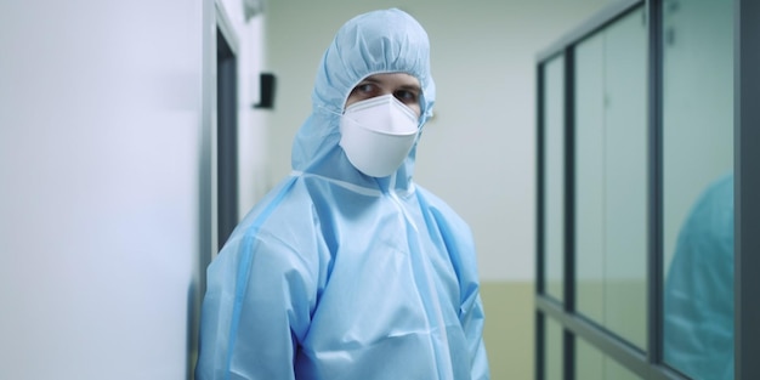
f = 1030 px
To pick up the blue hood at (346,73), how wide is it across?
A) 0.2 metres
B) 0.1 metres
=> A
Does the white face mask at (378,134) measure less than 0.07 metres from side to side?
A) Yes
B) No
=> B
